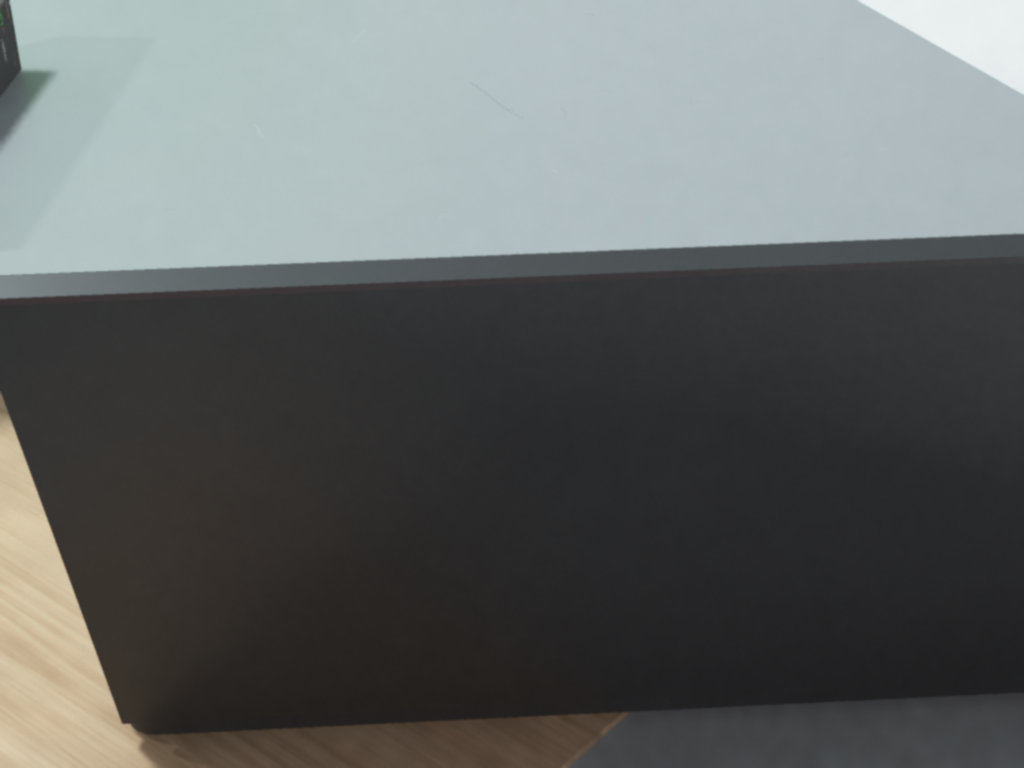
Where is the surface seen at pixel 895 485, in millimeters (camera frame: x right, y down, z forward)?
(92, 24, 456)

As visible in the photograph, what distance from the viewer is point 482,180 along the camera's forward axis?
2.732 ft

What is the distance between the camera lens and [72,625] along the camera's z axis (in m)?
0.582

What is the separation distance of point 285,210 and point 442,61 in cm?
16.7

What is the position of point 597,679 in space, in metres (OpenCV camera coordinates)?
(0.024, 0.082, 0.528)

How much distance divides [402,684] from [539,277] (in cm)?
17.6

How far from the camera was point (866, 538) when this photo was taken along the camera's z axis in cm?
47.5

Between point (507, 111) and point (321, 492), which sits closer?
point (321, 492)

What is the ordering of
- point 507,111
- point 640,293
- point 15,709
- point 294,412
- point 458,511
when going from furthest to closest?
point 507,111 > point 15,709 > point 458,511 > point 294,412 > point 640,293

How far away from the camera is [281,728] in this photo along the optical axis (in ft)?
1.770

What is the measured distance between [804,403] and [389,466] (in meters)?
0.096

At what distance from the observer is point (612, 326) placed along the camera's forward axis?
40.0 centimetres

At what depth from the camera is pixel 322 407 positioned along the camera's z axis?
0.417 m

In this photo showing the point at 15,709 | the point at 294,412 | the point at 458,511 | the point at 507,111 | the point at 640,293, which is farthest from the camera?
the point at 507,111

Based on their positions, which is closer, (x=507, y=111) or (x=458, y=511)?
(x=458, y=511)

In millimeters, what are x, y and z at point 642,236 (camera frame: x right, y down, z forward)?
(54, -61, 787)

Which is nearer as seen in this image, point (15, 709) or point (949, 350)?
point (949, 350)

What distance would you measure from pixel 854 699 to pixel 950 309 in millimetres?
178

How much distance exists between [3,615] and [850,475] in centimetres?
27.8

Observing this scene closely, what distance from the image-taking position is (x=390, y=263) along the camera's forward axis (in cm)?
38.9

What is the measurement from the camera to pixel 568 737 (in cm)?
53.7

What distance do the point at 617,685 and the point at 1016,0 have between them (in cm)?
253.8

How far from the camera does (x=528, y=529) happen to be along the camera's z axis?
46.3 cm
